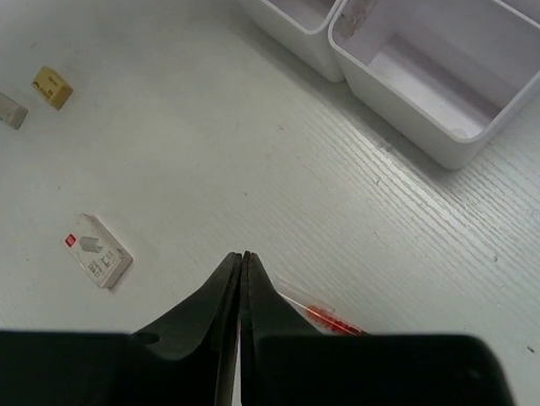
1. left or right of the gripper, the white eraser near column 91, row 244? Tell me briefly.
Left for the white eraser near column 91, row 244.
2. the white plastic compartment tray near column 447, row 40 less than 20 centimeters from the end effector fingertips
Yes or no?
yes
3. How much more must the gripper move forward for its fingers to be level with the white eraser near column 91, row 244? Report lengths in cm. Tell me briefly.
Roughly 10 centimeters.
